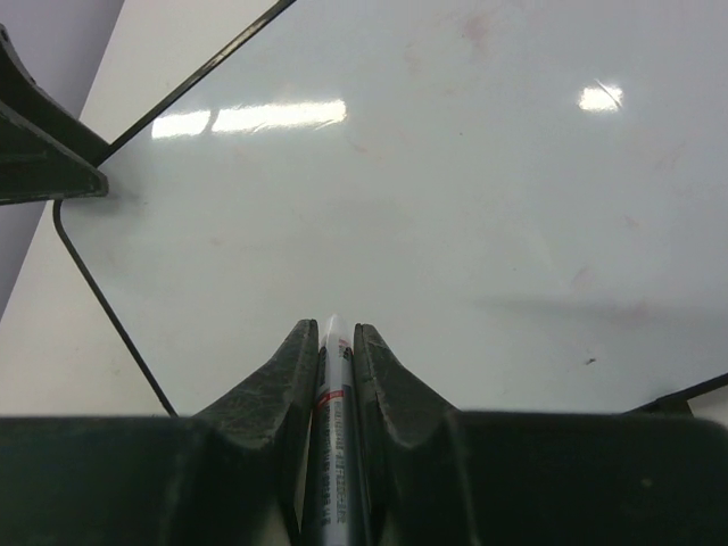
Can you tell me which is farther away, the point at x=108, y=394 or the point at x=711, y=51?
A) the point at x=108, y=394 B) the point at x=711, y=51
A
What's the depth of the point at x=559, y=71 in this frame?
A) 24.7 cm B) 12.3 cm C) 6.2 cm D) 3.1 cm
A
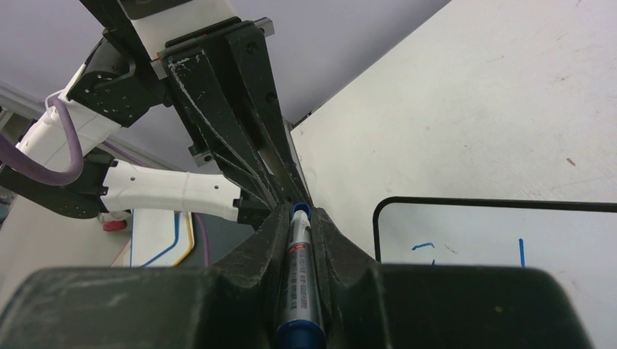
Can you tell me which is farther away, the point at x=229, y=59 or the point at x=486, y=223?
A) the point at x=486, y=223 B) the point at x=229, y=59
A
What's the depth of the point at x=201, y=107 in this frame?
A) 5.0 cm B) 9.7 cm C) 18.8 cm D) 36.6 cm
C
